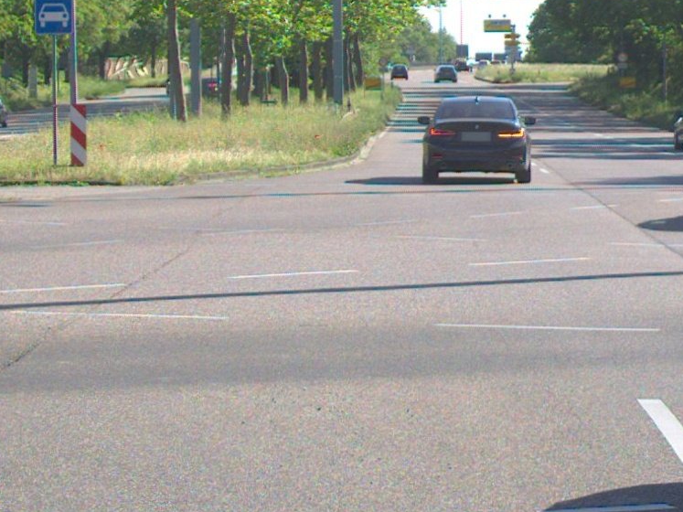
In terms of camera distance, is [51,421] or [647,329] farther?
[647,329]

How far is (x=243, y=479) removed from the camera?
12525 millimetres

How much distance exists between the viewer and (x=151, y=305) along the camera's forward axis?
22.1m

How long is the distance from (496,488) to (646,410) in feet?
10.1

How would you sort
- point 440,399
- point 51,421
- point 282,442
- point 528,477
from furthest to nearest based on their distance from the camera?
point 440,399 → point 51,421 → point 282,442 → point 528,477

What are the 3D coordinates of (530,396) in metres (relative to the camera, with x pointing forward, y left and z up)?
(15.91, -0.96, -0.71)

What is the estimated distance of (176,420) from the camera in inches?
578

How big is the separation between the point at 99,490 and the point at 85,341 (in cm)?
685

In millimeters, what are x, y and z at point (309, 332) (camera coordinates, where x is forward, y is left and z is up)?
(19819, 201, -477)

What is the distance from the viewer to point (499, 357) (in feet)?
59.2

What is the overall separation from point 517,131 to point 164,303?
28939 millimetres

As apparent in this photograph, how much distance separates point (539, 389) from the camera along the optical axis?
16219 millimetres

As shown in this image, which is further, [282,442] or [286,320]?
[286,320]

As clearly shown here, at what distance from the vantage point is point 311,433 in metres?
14.2

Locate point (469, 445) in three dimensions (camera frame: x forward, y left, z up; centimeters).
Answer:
(1377, -56, -82)

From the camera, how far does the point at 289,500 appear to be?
12.1 m

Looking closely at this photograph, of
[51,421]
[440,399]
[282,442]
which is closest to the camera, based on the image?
[282,442]

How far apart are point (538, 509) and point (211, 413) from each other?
3500 millimetres

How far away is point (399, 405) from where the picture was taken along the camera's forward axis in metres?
15.5

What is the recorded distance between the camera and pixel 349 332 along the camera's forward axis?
19839 millimetres

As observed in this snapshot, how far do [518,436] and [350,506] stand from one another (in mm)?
2318

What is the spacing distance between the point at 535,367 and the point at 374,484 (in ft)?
16.9

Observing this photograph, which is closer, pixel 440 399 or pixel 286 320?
pixel 440 399
